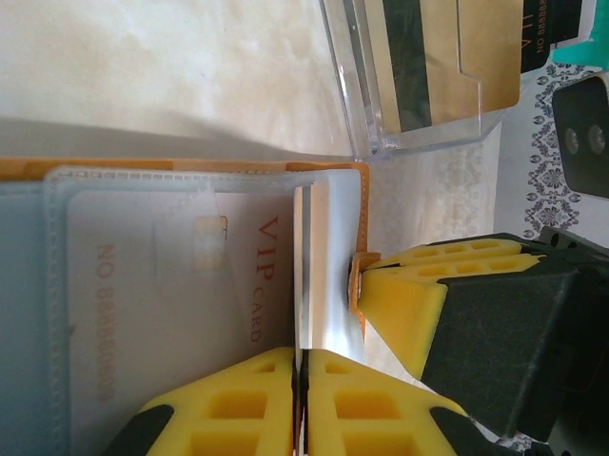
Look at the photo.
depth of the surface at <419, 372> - 125 millimetres
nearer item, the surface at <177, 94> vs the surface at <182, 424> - the surface at <182, 424>
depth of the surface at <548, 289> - 109 millimetres
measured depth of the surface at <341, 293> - 135 millimetres
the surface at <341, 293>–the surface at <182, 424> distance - 84 millimetres
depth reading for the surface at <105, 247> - 61 millimetres
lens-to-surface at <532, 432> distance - 122 millimetres
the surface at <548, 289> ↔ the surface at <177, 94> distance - 114 millimetres
